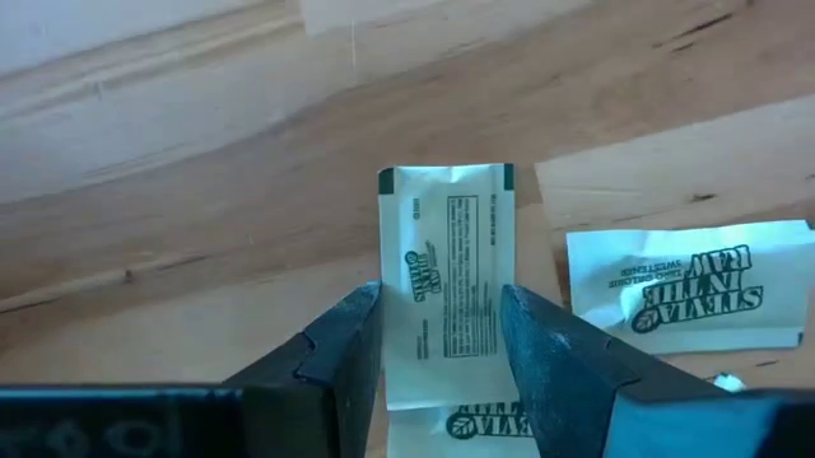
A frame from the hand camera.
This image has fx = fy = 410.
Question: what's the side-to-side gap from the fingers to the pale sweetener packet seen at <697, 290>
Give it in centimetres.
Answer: Close to 6.2 cm to the right.

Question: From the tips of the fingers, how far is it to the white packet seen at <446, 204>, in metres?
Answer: About 0.027 m from the white packet seen at <446, 204>.

